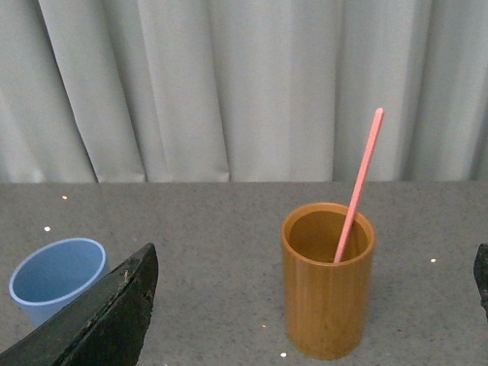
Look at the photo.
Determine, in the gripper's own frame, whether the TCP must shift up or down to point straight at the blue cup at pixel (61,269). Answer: Down.
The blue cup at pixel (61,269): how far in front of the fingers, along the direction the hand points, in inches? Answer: ~7.2 in.
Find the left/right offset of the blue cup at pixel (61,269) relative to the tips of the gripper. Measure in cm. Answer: 20.7 cm left.
